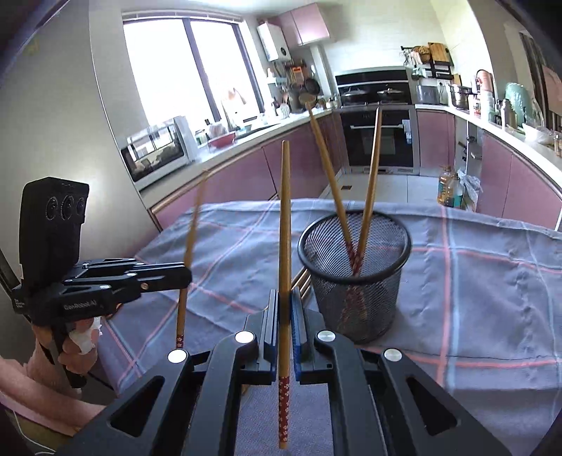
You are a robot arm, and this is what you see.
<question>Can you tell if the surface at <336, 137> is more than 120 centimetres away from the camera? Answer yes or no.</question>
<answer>Yes</answer>
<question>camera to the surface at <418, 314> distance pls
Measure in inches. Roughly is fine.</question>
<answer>7 inches</answer>
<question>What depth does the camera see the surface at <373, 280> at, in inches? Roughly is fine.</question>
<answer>5 inches</answer>
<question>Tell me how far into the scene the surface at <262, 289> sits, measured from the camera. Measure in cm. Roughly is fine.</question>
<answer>27 centimetres</answer>
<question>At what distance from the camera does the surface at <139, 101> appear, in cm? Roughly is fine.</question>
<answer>91 centimetres</answer>
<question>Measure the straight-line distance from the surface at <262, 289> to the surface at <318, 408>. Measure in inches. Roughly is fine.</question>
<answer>6 inches</answer>
